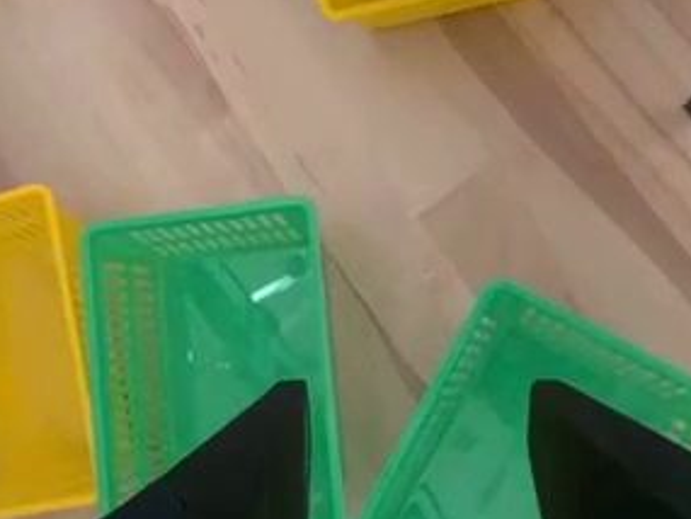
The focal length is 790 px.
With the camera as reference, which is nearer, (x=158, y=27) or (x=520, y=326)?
(x=520, y=326)

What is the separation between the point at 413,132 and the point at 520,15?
3.09 inches

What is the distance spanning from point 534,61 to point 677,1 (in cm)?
7.3

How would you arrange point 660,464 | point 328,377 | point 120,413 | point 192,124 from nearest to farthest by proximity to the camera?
point 660,464, point 328,377, point 120,413, point 192,124

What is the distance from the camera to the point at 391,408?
15.59 inches

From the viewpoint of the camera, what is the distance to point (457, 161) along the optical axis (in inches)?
15.65

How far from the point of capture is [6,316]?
439 mm

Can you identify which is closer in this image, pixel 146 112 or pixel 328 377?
pixel 328 377

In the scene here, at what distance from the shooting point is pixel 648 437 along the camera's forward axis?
0.085 m

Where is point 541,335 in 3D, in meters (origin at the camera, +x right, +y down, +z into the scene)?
(0.092, 0.036, 0.368)

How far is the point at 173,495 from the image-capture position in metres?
0.070

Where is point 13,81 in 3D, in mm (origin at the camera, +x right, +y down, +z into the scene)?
(-190, -102, 453)

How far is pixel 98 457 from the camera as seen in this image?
36.3 centimetres

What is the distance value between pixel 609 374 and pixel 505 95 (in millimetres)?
145

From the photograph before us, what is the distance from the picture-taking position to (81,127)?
17.39 inches

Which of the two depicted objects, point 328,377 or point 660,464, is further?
point 328,377

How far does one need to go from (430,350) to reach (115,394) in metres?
0.155

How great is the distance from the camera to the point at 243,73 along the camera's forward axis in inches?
16.69

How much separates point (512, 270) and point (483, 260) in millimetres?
15

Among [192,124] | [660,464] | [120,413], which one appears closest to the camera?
[660,464]

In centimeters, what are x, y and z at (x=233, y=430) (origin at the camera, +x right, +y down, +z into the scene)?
(-1.2, 1.9, 8.7)

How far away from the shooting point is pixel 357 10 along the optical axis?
1.159 feet

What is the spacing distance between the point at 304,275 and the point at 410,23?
0.141m
